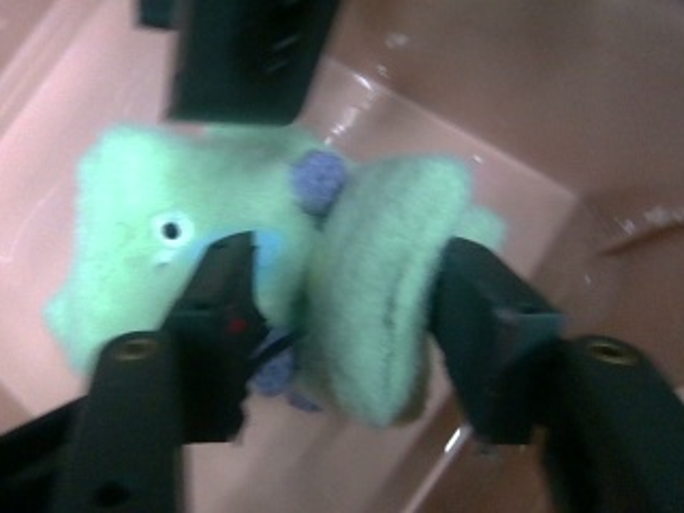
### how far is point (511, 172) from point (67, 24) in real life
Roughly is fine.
Approximately 19 cm

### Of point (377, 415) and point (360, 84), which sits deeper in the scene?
Point (360, 84)

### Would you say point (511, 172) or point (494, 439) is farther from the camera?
Point (511, 172)

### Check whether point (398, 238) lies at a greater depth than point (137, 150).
No

